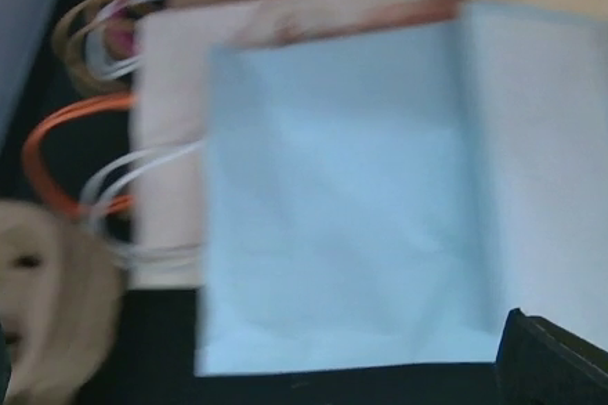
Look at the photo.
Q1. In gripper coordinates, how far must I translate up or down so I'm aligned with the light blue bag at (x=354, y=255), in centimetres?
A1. down: 12.4 centimeters

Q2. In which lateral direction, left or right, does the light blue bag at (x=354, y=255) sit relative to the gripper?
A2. right

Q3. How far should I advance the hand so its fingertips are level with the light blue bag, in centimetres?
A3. approx. 19.7 centimeters

